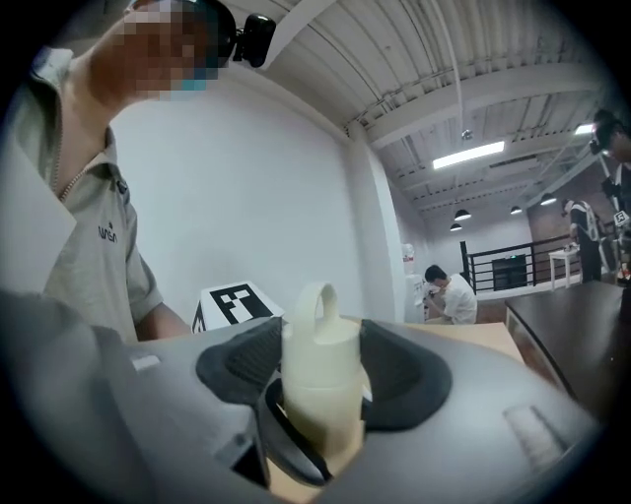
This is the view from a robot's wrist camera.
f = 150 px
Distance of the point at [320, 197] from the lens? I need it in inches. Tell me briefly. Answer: From the viewpoint of this photo, the point at [320, 197] is 44.0 inches away.
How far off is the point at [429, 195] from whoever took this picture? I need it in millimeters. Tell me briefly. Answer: The point at [429, 195] lies at roughly 3594 millimeters from the camera.
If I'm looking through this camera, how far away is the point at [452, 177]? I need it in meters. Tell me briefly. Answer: The distance from the camera to the point at [452, 177] is 2.634 meters.
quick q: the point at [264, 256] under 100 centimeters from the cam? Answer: yep
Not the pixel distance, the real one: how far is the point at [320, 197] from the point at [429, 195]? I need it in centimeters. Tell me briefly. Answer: Straight-line distance, the point at [320, 197] to the point at [429, 195]: 412.0 centimeters.
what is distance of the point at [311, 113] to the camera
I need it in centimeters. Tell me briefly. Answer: The point at [311, 113] lies at roughly 112.0 centimeters from the camera.
